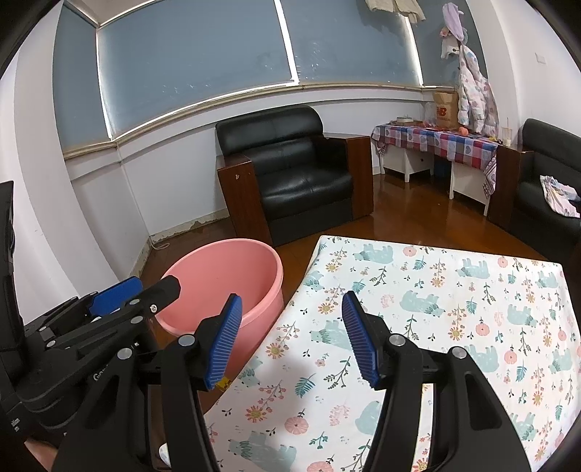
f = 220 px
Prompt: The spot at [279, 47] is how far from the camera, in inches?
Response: That's 52.7 in.

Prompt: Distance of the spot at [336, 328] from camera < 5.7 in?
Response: no

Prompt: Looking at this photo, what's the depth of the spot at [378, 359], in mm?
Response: Roughly 67 mm from the viewpoint.

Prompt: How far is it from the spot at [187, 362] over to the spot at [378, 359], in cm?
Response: The distance is about 6.8 cm.

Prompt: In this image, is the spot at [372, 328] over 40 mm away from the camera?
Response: yes

